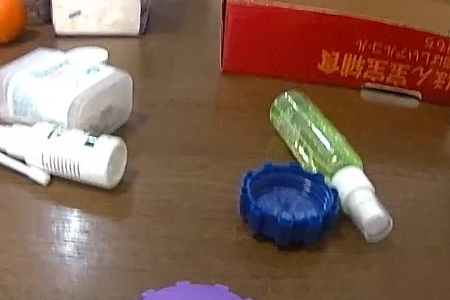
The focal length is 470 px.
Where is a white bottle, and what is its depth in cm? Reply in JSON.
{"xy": [61, 157], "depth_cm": 26.6}
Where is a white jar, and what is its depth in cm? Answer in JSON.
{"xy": [64, 90], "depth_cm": 28.5}
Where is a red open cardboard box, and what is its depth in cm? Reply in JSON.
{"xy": [359, 56], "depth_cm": 38.2}
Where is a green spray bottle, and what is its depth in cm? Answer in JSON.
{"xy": [327, 157], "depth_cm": 27.0}
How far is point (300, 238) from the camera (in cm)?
24.0
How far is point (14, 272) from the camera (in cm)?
22.3
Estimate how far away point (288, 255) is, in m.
0.242
